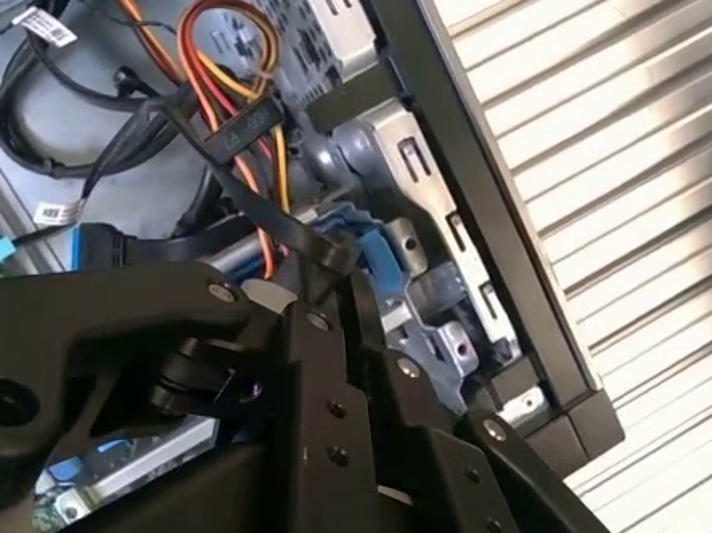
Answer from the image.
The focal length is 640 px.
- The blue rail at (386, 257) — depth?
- Approx. 18 cm
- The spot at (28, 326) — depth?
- Approx. 8 cm
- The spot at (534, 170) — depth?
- Approx. 38 cm
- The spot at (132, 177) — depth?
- Approx. 32 cm
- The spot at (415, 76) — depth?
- Approx. 17 cm
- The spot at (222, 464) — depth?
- Approx. 8 cm
